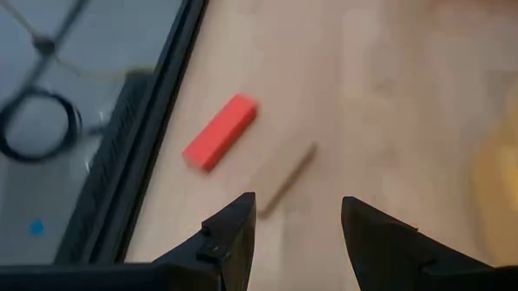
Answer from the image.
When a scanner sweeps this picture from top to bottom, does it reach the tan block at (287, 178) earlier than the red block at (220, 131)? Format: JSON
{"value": "no"}
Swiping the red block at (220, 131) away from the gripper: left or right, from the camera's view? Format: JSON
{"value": "left"}
